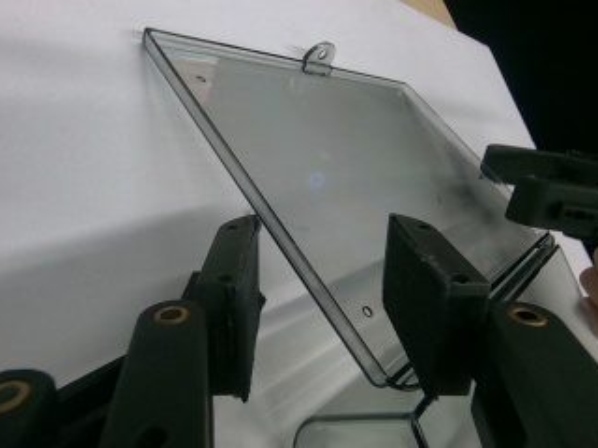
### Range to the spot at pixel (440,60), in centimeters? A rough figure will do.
34 centimeters.

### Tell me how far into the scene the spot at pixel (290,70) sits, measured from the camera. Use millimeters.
181 millimeters.

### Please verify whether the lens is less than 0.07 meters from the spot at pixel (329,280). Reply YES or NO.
NO.

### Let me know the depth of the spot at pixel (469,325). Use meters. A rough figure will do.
0.07 meters.

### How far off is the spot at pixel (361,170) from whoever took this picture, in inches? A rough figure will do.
7 inches.

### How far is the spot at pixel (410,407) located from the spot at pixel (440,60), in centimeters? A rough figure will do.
33 centimeters.

